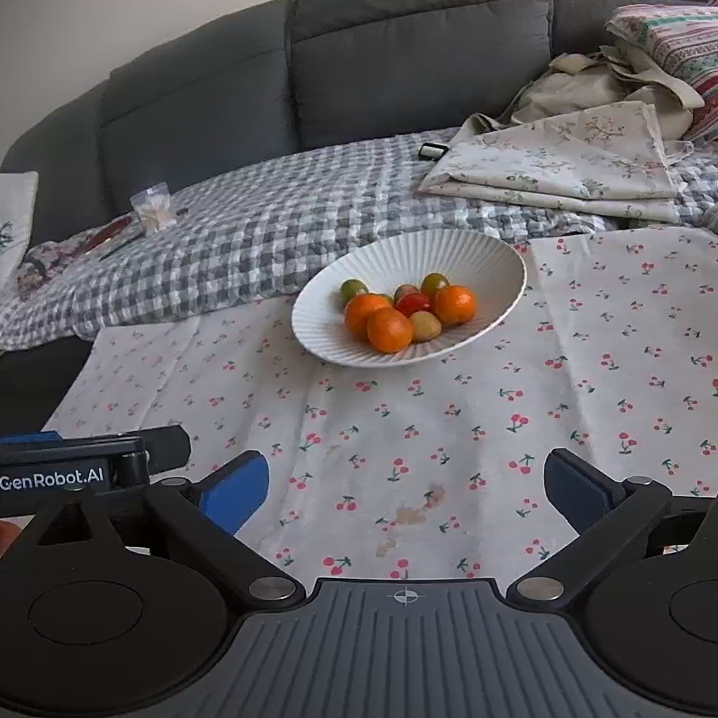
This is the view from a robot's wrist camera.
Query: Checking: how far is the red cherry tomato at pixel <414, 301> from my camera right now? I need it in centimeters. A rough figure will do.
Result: Approx. 40 centimeters
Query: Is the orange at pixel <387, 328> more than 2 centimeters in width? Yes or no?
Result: Yes
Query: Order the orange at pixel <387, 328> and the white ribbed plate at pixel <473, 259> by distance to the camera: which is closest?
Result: The orange
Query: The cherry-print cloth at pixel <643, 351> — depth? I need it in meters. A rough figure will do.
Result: Approx. 0.33 meters
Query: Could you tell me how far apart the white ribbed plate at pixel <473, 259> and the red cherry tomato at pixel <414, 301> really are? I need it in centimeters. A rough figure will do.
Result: Approx. 9 centimeters
